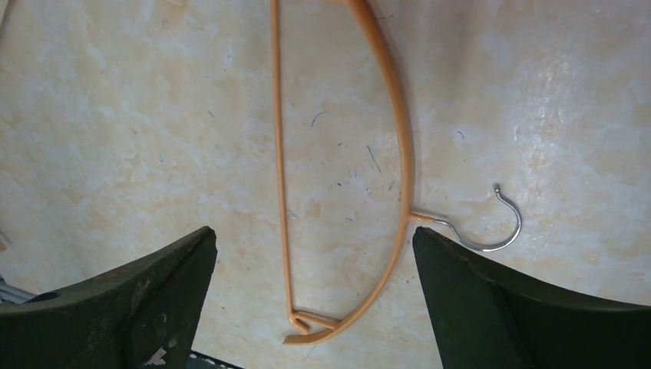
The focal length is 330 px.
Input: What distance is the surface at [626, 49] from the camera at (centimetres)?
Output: 18.2
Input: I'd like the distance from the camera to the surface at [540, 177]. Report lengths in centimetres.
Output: 22.5
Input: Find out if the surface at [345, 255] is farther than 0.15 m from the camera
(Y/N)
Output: Y
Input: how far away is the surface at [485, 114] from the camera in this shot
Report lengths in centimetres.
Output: 22.1
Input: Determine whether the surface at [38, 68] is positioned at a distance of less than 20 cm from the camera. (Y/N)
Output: N
